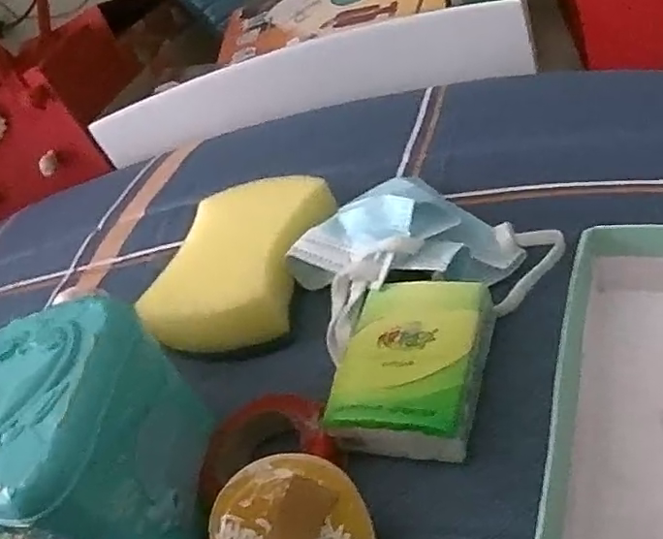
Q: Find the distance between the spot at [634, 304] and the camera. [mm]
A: 203 millimeters.
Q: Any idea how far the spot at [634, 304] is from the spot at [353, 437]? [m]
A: 0.116 meters.
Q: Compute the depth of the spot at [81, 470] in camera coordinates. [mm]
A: 151 millimeters.
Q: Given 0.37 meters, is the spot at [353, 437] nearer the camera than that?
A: Yes.
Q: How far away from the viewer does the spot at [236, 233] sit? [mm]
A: 285 millimeters.
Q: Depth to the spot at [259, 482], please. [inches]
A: 6.3 inches.
